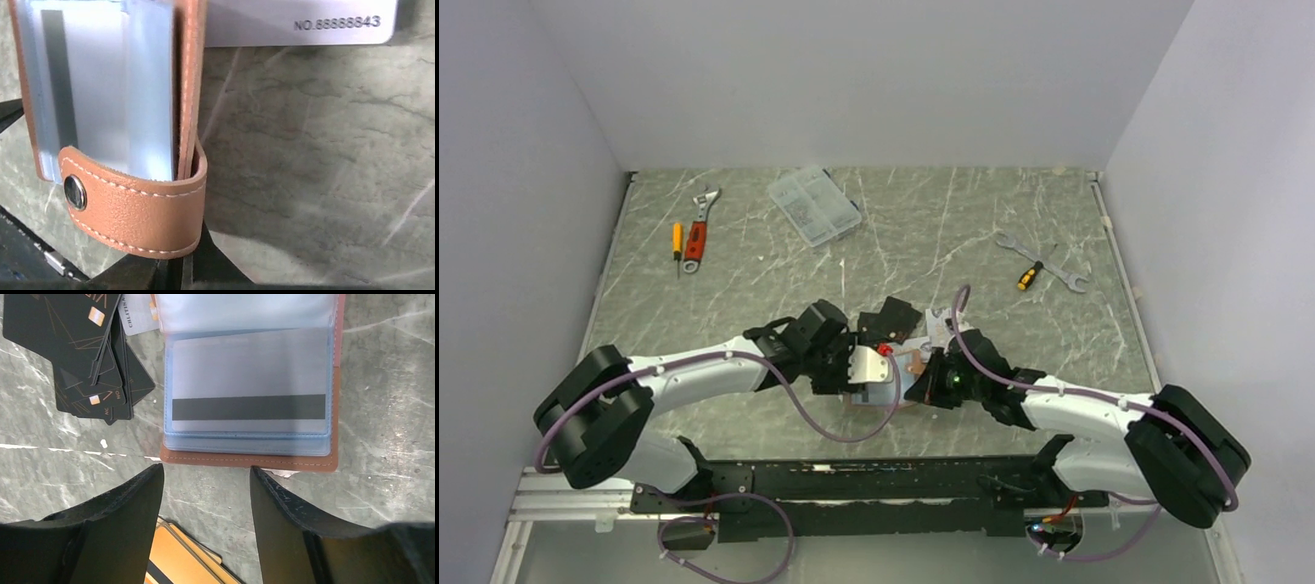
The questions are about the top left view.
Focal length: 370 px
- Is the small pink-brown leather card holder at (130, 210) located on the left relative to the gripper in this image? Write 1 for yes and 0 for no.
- 1
